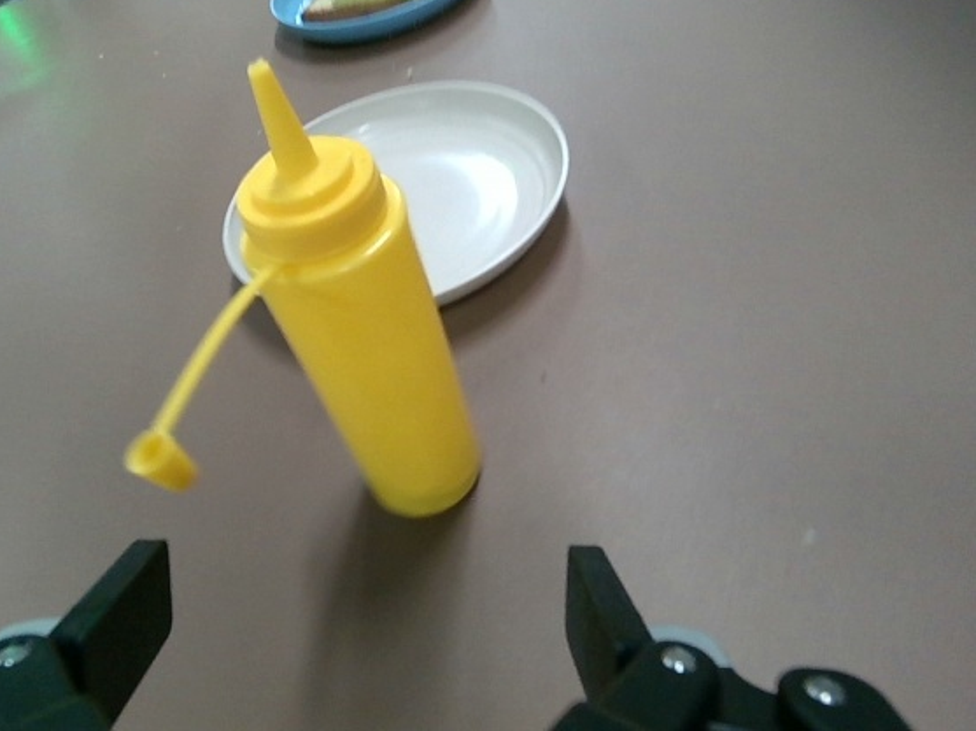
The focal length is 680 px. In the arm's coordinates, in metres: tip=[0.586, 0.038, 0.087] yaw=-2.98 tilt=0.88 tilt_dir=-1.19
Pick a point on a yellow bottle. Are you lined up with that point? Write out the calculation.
Yellow bottle: pixel (347, 293)
Where the gripper would land, going straight down: (456, 660)
Error right in the picture ~ 0.002 m
Error up in the picture ~ 0.056 m
Picture right, in the arm's axes = (cos(yaw), sin(yaw)) = (cos(-2.98), sin(-2.98)) = (-0.987, -0.161)
Picture up, in the arm's axes = (-sin(yaw), cos(yaw)) = (0.161, -0.987)
Move = error right * picture right + error up * picture up = 0.002 * (-0.987, -0.161) + 0.056 * (0.161, -0.987) = (0.007, -0.056) m
New position = tip + move = (0.586, 0.038) + (0.007, -0.056) = (0.593, -0.018) m
Length of the move = sqrt(0.007**2 + (-0.056)**2) = 0.056 m
Lined up (within 0.02 m)? 0.056 >= 0.02, so no
